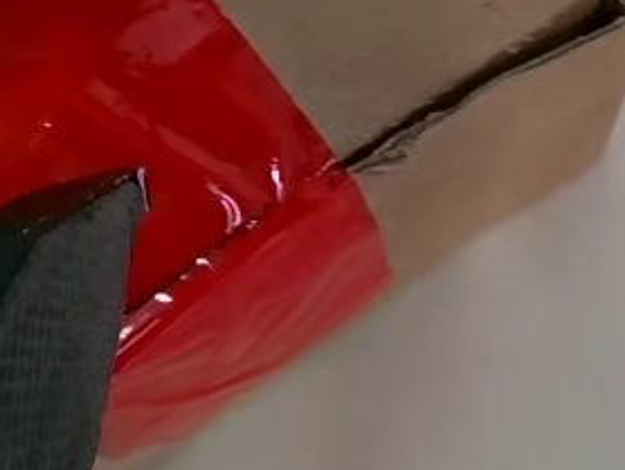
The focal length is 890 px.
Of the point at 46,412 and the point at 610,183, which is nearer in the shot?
the point at 46,412

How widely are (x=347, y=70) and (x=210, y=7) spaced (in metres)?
0.023

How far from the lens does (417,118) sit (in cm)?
11.3

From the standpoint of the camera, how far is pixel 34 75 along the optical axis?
0.128m

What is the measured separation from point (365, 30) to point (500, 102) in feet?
0.068

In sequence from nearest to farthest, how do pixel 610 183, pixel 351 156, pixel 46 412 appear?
pixel 46 412 < pixel 351 156 < pixel 610 183

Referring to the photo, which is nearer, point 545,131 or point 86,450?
point 86,450

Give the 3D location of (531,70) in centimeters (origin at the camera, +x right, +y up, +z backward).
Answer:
(2.8, 2.1, -11.2)

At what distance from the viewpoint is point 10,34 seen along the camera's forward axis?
13.1cm

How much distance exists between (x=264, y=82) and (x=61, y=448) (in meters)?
0.056

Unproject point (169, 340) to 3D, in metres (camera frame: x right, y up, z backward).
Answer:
(-0.018, -0.013, -0.120)

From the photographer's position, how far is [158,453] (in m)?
0.148

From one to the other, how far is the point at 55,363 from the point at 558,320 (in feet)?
0.282

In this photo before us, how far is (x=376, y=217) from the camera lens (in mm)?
124

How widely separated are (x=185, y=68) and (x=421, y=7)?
3.3cm

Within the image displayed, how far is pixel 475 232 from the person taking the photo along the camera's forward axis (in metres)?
0.148

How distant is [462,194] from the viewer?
0.132m

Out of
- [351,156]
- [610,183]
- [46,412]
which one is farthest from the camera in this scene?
[610,183]

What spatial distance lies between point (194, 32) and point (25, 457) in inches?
2.66

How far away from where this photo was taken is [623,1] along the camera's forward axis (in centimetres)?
11.2

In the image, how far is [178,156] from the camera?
118 millimetres

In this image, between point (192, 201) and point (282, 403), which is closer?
point (192, 201)

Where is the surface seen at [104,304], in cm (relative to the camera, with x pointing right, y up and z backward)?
(-2.0, -0.6, -9.1)
